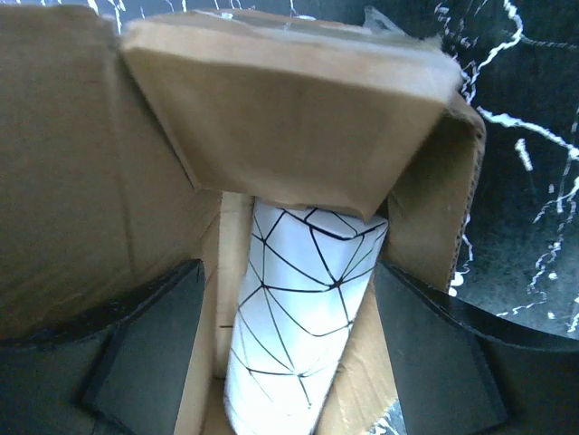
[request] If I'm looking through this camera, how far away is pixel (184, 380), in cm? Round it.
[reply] 12 centimetres.
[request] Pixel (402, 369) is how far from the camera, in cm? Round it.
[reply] About 12 centimetres.
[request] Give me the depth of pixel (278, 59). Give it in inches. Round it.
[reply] The camera is 3 inches from pixel (278, 59).
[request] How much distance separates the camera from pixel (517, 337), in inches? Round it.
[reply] The depth is 3 inches.
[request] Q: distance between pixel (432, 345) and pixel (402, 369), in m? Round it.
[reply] It comes to 0.03 metres.
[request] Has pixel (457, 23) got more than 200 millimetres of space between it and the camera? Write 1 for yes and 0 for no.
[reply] 0
